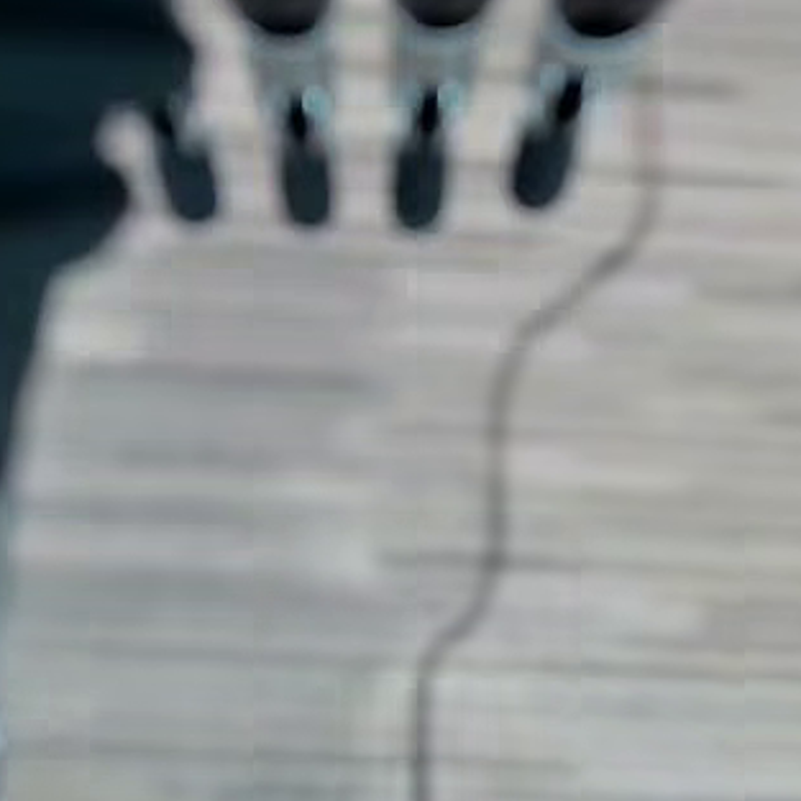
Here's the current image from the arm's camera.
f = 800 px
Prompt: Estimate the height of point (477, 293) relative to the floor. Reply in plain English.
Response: Point (477, 293) is 0.0 centimetres above the floor.

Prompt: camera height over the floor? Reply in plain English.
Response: The camera is 60.6 centimetres above the floor.

